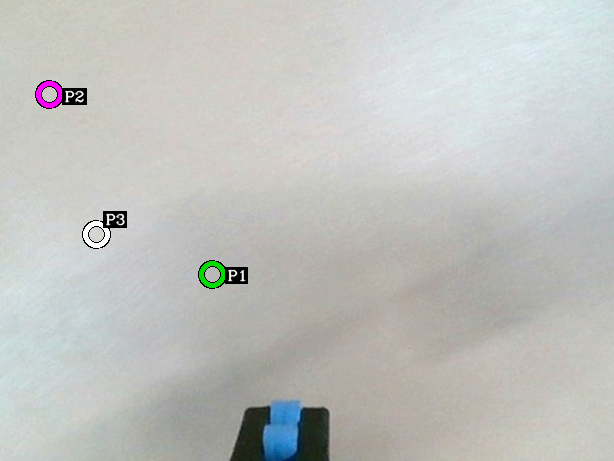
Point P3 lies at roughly 23.1 centimetres from the camera.
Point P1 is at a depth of 22.7 centimetres.
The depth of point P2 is 22.6 centimetres.
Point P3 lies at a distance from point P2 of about 5.7 centimetres.
